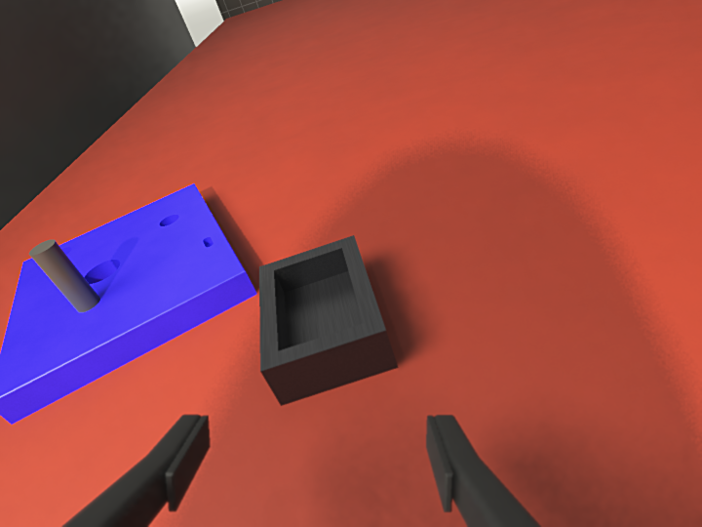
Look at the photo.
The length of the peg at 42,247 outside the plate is 4.5 centimeters.
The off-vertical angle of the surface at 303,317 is 90 degrees.
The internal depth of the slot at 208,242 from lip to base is 0.5 centimeters.
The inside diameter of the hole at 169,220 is 1.6 centimeters.
